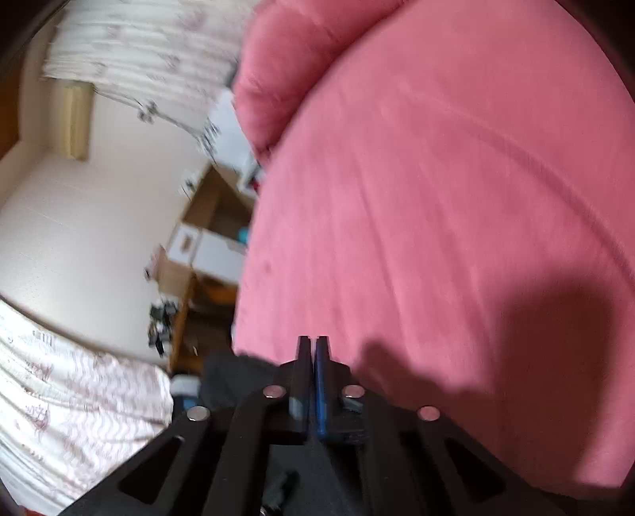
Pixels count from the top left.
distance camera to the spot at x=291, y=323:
27 cm
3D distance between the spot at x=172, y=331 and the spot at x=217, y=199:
109 cm
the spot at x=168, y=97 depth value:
112 cm
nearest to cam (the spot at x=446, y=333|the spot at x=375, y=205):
the spot at x=446, y=333
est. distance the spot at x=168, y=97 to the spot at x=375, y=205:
185 cm
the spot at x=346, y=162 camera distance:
28 cm
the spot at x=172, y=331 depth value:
126 cm
